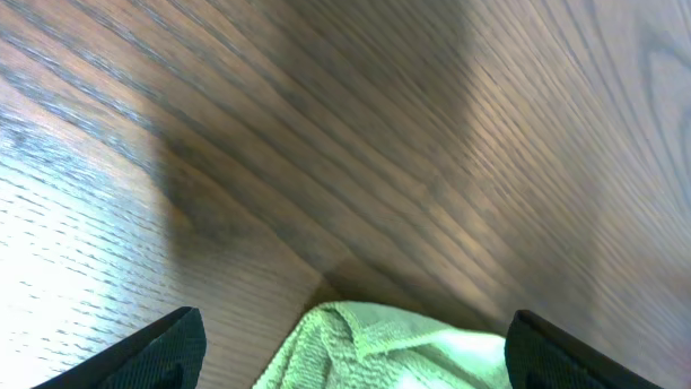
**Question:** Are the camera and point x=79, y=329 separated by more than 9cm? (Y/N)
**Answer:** Y

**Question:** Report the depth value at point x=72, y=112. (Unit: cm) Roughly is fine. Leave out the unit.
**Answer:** 12

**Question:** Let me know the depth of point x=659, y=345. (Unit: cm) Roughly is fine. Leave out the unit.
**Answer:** 35

